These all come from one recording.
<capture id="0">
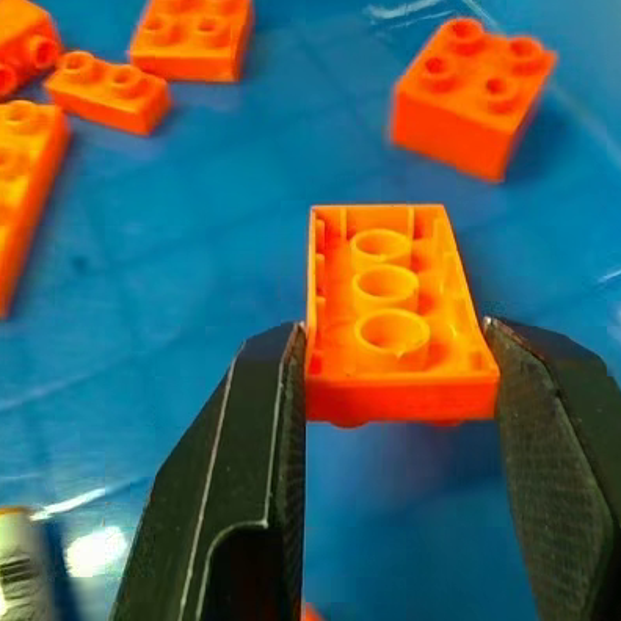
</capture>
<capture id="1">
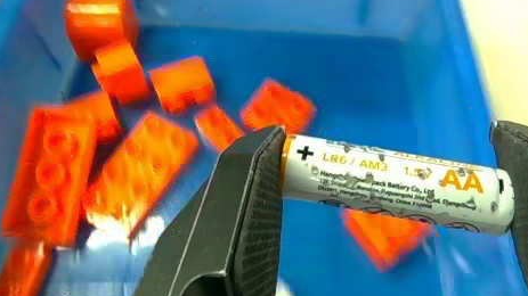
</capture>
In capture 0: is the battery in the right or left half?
Left
